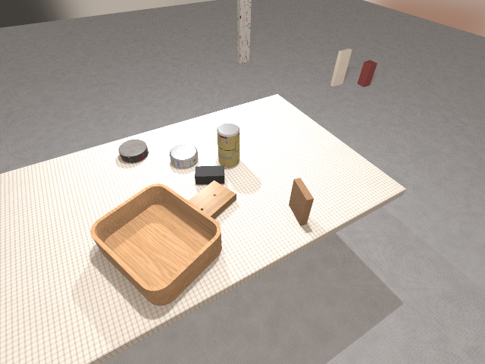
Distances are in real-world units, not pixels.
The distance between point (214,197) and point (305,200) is 24 cm.
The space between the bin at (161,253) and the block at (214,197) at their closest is 1 cm.
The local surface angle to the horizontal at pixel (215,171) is 1 deg.
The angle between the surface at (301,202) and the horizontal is 90 deg.
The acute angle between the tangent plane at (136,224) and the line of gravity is 90 deg.
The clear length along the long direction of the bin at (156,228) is 23 cm.
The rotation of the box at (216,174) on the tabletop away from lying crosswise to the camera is 3 deg.
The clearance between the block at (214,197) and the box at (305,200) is 14 cm.
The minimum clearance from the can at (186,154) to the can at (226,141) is 6 cm.
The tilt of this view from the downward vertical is 45 deg.
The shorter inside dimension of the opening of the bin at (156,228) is 19 cm.
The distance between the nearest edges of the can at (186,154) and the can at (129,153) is 8 cm.
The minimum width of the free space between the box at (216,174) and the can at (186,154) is 4 cm.
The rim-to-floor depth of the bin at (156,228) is 6 cm.
